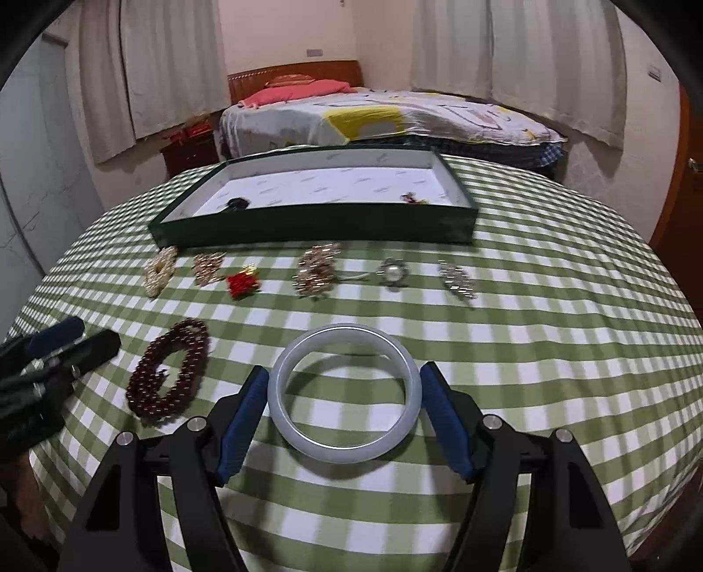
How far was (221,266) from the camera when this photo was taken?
21.9cm

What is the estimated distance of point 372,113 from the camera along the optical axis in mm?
540

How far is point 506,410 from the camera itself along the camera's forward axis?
11.3 cm

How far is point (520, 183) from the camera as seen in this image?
1.090 feet

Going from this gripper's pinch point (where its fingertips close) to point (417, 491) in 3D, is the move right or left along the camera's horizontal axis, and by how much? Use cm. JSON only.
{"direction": "right", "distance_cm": 3.2}

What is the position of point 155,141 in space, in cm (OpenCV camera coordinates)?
(-166.0, -142.9, 165.0)

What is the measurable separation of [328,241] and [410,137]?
0.57 meters

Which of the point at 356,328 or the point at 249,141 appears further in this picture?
the point at 249,141

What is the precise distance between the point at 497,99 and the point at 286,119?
1447 mm

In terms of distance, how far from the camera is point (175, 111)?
5.080 ft

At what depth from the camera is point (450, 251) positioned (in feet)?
0.68

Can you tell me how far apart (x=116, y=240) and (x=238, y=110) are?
6.050 feet

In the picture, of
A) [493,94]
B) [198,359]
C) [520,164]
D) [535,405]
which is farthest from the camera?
[493,94]

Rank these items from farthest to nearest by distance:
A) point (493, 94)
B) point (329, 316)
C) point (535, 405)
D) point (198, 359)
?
point (493, 94) > point (329, 316) > point (198, 359) > point (535, 405)

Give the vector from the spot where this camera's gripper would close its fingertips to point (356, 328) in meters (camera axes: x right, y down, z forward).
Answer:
(0.006, -0.024, 0.001)

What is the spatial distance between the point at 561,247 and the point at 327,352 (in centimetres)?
25.9

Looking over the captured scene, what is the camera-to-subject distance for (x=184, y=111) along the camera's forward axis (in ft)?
5.26

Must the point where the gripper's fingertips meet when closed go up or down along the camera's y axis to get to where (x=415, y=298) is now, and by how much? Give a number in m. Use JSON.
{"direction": "up", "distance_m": 0.039}

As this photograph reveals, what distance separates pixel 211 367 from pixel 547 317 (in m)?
0.23

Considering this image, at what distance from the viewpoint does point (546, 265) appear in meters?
0.19

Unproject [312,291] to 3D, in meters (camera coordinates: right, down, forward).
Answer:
(-0.020, -0.007, 0.185)

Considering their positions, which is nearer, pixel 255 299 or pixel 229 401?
pixel 229 401

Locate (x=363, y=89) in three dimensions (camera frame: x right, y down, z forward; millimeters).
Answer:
(204, -1997, 1955)

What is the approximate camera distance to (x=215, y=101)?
1.67 meters

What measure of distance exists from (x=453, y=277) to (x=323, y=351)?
106mm

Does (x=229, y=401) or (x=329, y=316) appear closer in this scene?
(x=229, y=401)

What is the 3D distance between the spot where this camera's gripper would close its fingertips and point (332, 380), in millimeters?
11
